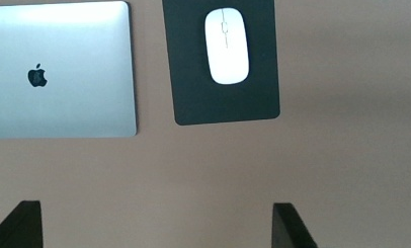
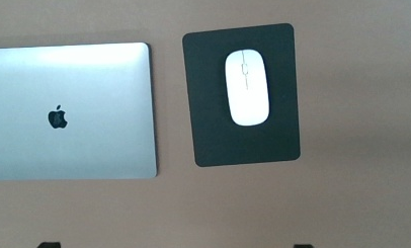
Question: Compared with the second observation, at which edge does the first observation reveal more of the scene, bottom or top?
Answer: bottom

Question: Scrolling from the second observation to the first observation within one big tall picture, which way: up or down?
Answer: down

